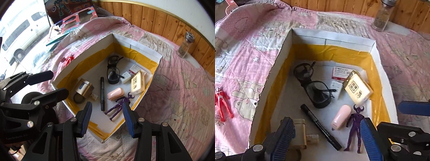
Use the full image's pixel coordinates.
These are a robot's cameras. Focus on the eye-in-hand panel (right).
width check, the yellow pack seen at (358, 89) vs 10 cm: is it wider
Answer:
No.
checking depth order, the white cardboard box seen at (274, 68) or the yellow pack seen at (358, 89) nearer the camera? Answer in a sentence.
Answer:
In this photo, of the white cardboard box seen at (274, 68) and the yellow pack seen at (358, 89), the one closer to the camera is the white cardboard box.
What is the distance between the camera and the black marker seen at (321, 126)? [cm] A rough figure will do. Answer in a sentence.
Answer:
From the viewpoint of this photo, the black marker seen at (321, 126) is 31 cm away.
